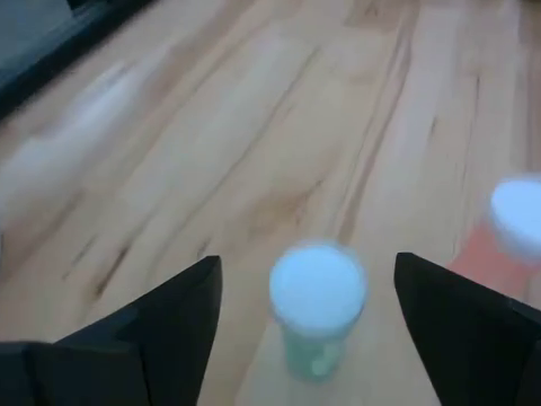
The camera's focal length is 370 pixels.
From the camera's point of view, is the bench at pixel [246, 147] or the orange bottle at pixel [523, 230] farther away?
The bench

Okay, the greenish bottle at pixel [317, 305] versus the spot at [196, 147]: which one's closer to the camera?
The greenish bottle at pixel [317, 305]

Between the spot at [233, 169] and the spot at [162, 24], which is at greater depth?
The spot at [162, 24]

